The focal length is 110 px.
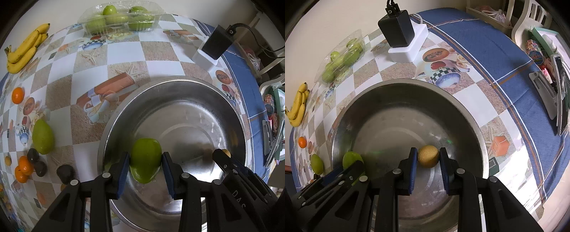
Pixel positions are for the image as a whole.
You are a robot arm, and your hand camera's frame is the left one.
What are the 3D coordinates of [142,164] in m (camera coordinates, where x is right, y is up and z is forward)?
(-0.002, -0.040, 0.107)

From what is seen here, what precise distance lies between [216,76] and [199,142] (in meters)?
0.15

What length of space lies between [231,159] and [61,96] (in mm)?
273

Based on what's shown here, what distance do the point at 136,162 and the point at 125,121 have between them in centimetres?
4.8

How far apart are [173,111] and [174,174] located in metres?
0.10

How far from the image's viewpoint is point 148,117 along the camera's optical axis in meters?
0.15

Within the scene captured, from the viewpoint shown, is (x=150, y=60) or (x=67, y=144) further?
(x=150, y=60)

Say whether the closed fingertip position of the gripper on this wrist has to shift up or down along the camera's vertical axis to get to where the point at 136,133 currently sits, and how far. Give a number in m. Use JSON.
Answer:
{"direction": "up", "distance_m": 0.025}

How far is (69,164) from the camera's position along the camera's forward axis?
129 millimetres

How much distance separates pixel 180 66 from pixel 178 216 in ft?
0.87

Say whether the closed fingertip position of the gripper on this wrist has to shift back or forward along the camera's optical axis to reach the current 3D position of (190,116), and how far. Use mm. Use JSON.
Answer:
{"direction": "forward", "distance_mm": 27}

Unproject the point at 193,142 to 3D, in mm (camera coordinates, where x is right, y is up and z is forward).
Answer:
(75, -25, 153)

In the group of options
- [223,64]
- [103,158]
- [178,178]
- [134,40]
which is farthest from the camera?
[223,64]

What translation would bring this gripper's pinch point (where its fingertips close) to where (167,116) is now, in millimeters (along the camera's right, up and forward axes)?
(33, 48, 23)

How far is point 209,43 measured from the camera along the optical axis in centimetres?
13.1

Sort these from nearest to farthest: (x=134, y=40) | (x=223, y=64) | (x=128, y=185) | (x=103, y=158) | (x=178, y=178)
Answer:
(x=178, y=178), (x=103, y=158), (x=128, y=185), (x=134, y=40), (x=223, y=64)

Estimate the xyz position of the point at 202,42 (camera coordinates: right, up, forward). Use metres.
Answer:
(0.143, 0.205, 0.183)

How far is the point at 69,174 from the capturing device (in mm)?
111

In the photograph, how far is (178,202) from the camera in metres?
0.14

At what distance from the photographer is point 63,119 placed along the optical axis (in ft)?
0.45

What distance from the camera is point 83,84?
14.9cm

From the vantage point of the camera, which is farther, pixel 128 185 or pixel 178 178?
pixel 128 185

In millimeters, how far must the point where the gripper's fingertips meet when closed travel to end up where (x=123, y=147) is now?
27

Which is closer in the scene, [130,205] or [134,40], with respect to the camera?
[130,205]

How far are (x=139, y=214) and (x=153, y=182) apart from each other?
0.168 feet

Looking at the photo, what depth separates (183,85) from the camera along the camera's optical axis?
137 mm

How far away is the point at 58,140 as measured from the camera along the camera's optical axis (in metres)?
0.13
